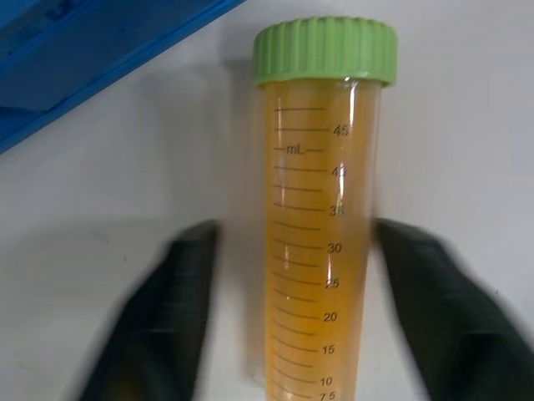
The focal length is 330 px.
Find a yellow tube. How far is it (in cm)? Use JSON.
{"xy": [319, 120], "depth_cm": 8.3}
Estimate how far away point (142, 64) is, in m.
0.103
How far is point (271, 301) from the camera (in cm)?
10.2
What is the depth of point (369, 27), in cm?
7.7
